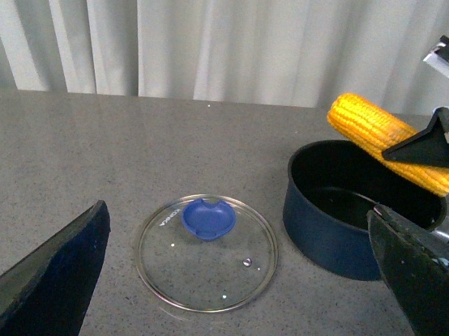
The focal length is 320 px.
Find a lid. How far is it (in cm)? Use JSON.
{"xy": [207, 260], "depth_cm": 37.4}
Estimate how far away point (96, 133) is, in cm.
62.6
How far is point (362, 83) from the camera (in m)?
0.692
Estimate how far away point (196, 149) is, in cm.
58.0
